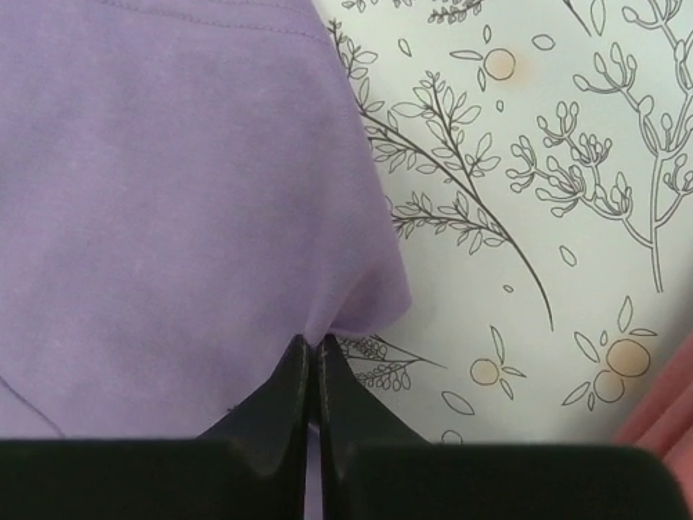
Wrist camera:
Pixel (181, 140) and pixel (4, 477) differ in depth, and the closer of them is pixel (4, 477).
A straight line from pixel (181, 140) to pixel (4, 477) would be five inches long.
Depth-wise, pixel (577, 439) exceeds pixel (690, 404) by one inch.
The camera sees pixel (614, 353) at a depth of six inches.
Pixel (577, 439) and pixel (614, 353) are one inch apart.
